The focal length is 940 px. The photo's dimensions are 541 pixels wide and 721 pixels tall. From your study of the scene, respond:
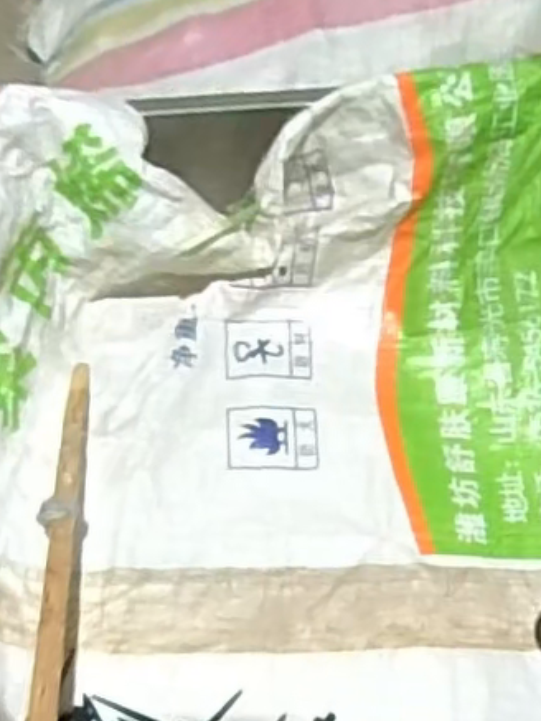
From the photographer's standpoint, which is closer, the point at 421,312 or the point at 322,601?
the point at 322,601

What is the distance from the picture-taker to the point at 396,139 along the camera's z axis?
0.866m

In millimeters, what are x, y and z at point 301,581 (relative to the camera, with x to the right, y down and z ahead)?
(25, 181, 759)

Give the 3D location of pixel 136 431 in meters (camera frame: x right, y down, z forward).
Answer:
(-0.120, 0.064, 0.842)

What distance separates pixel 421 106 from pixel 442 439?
292 mm

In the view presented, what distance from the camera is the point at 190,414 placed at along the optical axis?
85.6 cm

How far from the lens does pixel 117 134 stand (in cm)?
83.8

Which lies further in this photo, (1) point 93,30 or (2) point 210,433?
(1) point 93,30

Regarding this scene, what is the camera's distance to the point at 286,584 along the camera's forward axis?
756 mm

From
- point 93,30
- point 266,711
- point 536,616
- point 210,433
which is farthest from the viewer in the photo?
point 93,30

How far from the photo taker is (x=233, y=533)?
785 mm

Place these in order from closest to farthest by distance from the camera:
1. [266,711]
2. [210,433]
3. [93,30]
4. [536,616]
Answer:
[266,711]
[536,616]
[210,433]
[93,30]

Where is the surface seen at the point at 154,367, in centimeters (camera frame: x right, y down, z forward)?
(-10.8, 0.7, 88.4)

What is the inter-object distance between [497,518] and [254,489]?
0.699 ft

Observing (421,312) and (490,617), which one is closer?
(490,617)

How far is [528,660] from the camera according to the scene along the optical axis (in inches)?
28.84

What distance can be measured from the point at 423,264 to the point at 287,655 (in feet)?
1.281

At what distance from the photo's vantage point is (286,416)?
0.861 metres

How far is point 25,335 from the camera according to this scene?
840mm

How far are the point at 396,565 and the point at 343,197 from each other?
350mm

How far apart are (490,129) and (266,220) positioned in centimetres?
21.0

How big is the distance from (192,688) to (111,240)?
0.392 m

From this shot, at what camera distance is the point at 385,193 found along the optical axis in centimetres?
88.5
